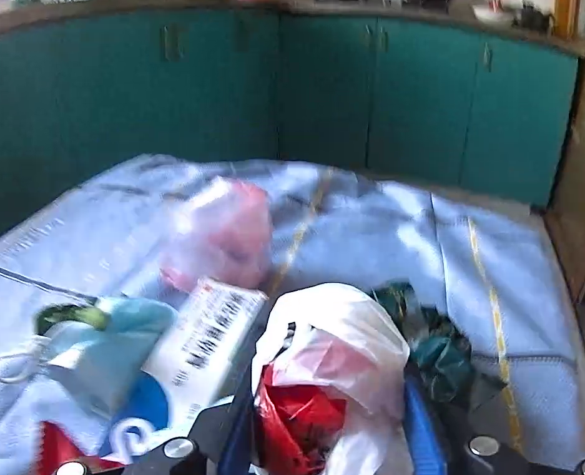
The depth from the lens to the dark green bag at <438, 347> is 15.2 centimeters.
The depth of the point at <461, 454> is 6.7 centimeters.
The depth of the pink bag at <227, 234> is 23.7 centimeters.
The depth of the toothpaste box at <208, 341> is 19.0 centimeters.
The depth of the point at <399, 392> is 9.9 centimeters.
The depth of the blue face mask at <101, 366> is 15.6 centimeters.
